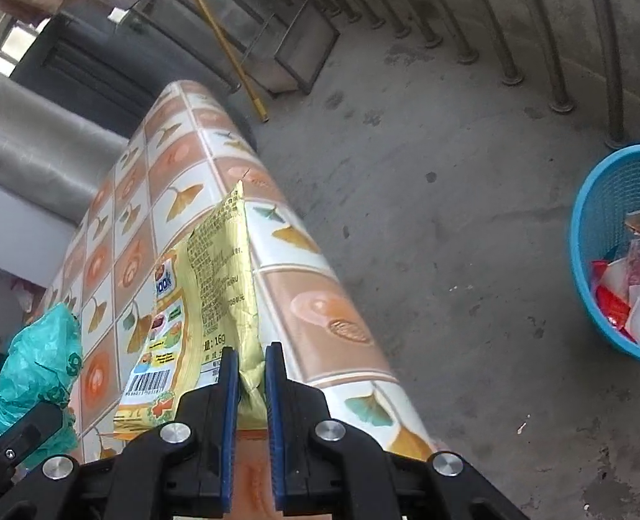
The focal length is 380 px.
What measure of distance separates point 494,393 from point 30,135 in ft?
3.974

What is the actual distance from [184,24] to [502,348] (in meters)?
1.569

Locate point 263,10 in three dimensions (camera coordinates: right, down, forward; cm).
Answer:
(-19.8, -108.6, 139.8)

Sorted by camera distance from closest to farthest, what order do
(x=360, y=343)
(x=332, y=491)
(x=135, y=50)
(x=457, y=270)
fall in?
1. (x=332, y=491)
2. (x=360, y=343)
3. (x=457, y=270)
4. (x=135, y=50)

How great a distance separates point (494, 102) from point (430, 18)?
34.8 centimetres

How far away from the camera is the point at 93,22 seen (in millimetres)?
747

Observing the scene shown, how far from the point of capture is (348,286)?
81.0 cm

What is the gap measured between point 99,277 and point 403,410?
428mm

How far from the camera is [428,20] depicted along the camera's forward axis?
2.943 ft

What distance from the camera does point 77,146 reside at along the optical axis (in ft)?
2.777

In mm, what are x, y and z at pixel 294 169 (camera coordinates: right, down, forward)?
(-68, -261, 1080)

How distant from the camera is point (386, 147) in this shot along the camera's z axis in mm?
897

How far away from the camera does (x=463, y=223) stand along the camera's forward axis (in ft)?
2.308

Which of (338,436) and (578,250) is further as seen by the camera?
(578,250)

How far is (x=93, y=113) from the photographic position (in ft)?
2.827

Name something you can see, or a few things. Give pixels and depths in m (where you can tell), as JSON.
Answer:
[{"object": "yellow pole", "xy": [214, 25], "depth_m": 1.092}, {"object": "yellow snack wrapper", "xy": [219, 284], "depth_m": 0.139}, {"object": "blue mesh basket", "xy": [588, 241]}]

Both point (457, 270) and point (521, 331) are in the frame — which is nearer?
point (521, 331)

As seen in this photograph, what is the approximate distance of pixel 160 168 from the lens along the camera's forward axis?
45.1 cm
